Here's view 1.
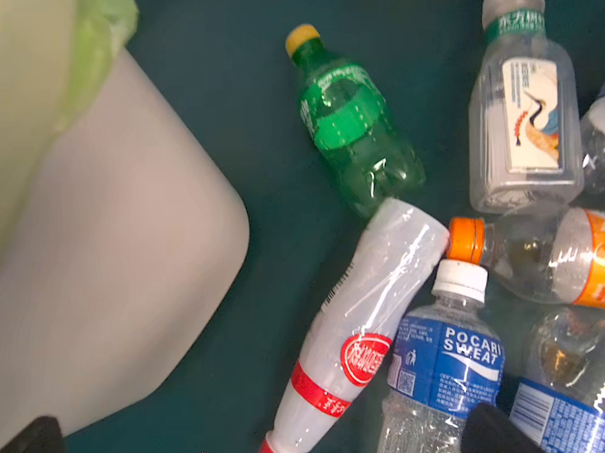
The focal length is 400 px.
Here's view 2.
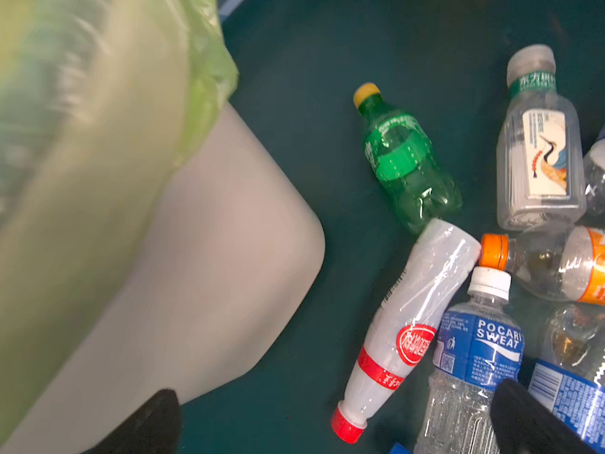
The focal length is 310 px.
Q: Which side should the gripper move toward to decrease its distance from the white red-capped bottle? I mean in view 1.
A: Right
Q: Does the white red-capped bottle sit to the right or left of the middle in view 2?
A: Right
